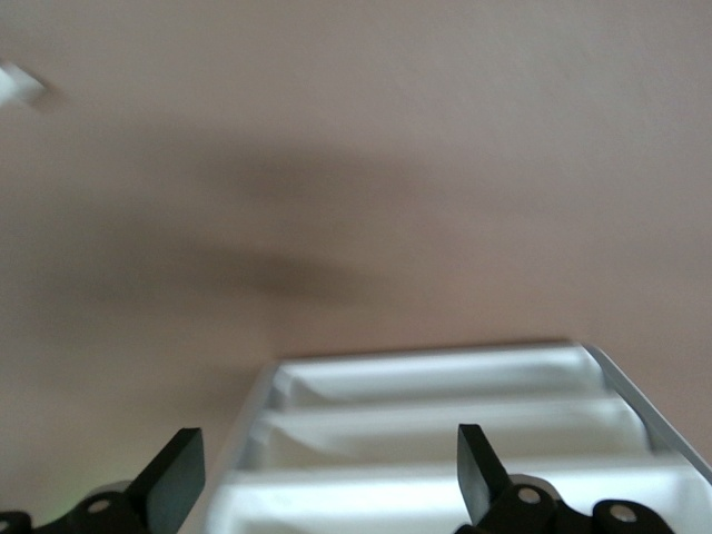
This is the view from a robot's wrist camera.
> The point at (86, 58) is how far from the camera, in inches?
It's about 11.9 in away.
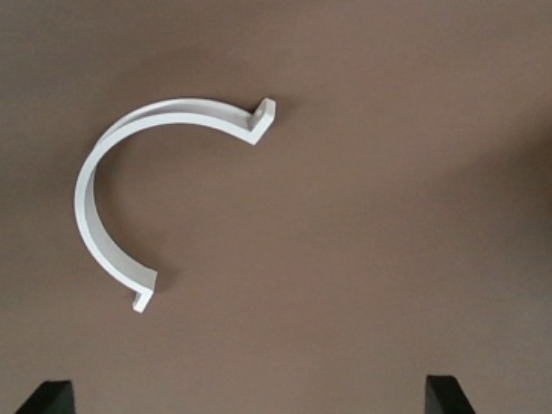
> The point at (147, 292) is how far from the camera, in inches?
It's about 18.0 in away.
